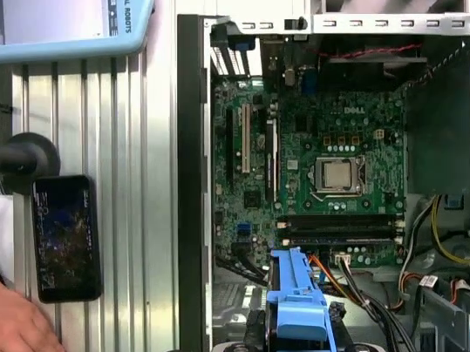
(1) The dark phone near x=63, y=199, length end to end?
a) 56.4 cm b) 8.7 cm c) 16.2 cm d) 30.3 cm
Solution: c
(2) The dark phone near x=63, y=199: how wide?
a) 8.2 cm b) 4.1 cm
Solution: a
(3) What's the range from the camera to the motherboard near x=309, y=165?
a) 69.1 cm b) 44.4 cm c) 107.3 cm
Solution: b
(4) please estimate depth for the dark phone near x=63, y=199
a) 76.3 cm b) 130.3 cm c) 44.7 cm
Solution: c
